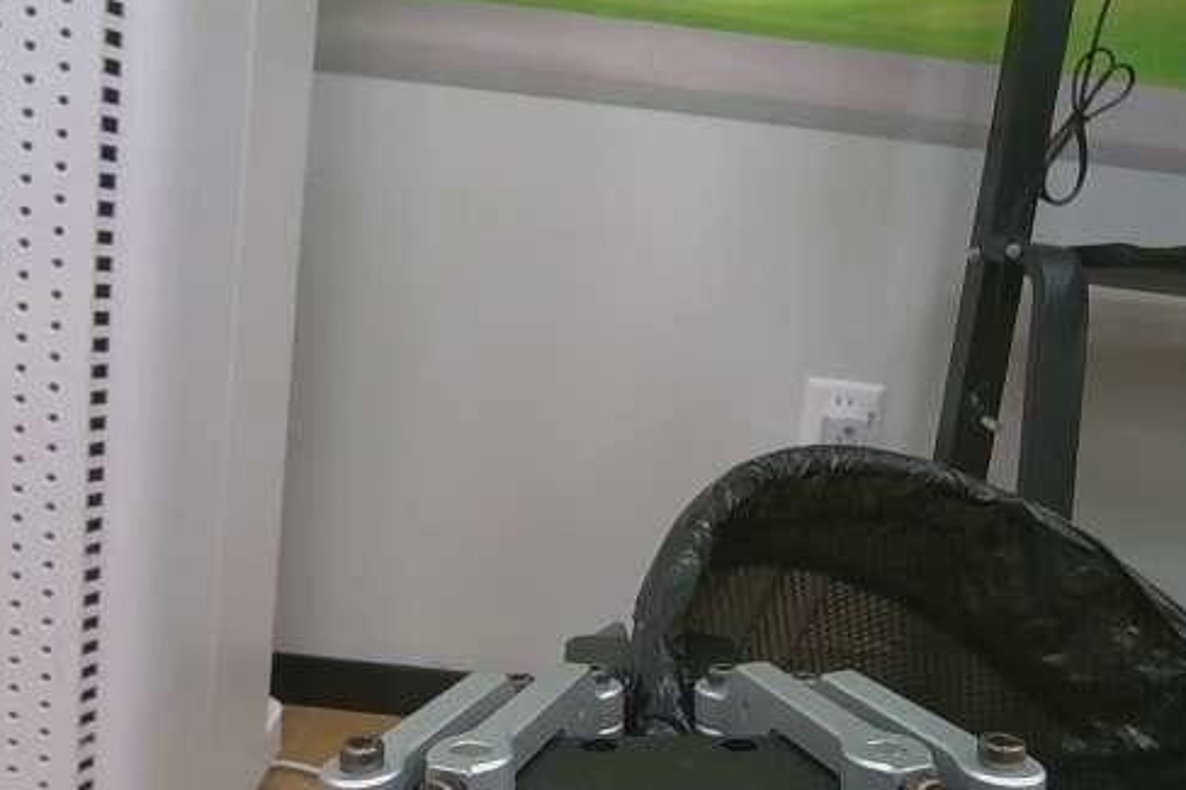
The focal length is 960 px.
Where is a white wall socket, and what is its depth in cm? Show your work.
Pixel: (842, 409)
Edges: (803, 409), (878, 418)
Size in the image = √((878 - 803)² + (418 - 409)²) = 76 px
Real size ≈ 8.1 cm
Distance = focal length × real size / size in the image = 960 × 8.1 / 76 = 102.3 cm
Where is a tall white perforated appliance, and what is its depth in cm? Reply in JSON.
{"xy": [69, 20], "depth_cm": 46.3}
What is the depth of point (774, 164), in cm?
99.5
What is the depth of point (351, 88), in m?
0.975
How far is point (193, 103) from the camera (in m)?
0.510
